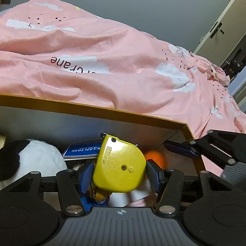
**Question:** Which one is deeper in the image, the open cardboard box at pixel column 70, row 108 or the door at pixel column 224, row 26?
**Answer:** The door

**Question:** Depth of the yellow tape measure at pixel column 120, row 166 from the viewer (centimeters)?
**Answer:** 13.8 cm

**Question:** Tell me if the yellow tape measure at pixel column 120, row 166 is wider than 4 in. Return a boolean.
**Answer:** False

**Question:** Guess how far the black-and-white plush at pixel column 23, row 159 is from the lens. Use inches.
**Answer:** 4.6 in

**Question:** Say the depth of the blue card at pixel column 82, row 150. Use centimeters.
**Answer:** 17.6 cm

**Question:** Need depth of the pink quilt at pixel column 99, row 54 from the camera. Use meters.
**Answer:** 0.371 m

